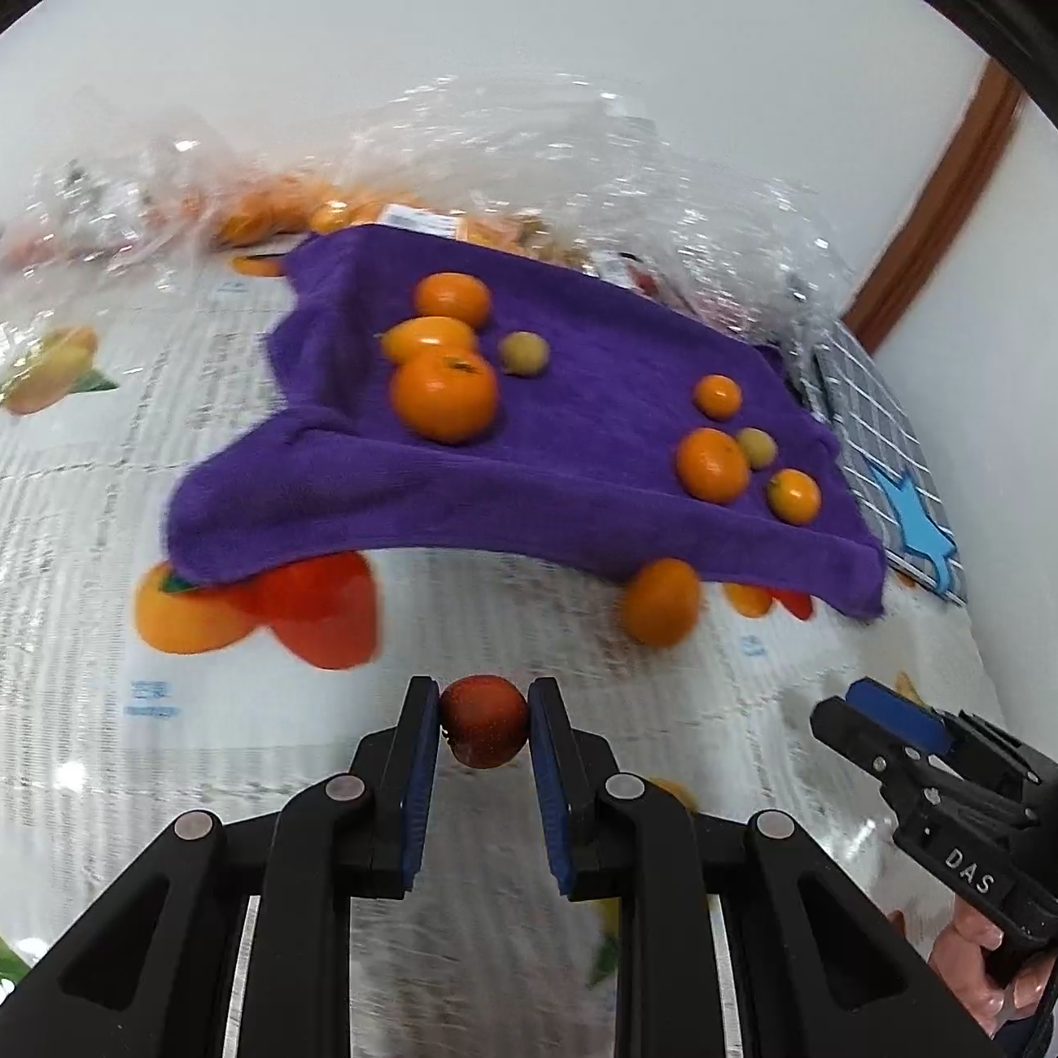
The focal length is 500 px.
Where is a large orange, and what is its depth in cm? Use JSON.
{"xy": [447, 391], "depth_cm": 18.5}
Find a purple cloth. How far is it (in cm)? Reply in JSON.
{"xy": [614, 365], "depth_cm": 30.2}
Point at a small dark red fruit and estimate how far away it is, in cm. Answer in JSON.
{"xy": [483, 710], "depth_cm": 11.3}
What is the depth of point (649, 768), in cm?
16.2
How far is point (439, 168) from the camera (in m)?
0.30
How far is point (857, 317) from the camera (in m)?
0.52
